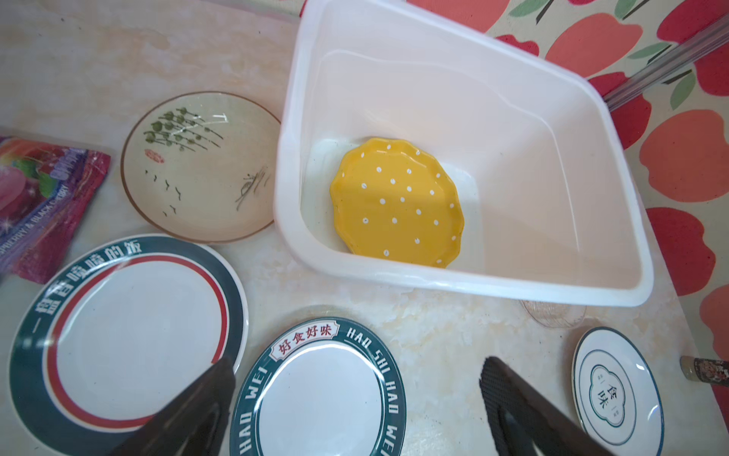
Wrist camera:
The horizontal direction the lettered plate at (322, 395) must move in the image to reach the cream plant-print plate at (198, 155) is left.
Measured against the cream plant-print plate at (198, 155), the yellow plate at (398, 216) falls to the right in the image.
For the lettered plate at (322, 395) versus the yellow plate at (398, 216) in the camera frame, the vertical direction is down.
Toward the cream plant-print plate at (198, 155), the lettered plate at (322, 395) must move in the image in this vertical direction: up.
